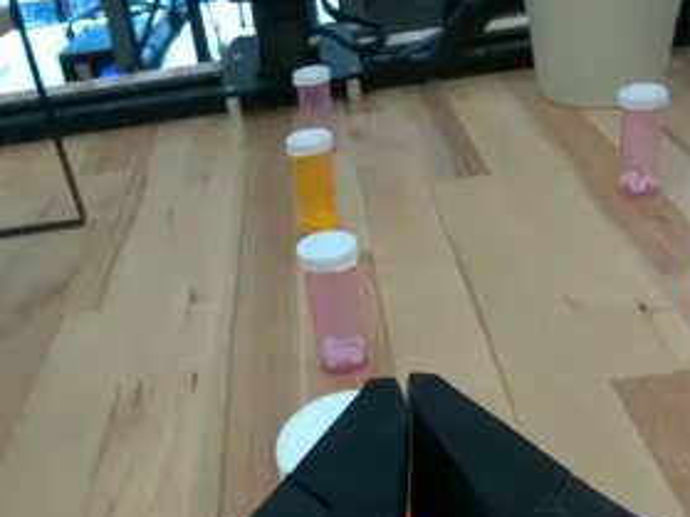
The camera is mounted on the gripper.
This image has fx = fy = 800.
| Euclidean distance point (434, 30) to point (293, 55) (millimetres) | 143 |
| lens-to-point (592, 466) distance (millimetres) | 300 |
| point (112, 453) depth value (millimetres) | 336 |
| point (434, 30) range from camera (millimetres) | 764 |
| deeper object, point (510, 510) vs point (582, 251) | point (582, 251) |
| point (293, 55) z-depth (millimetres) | 715 |
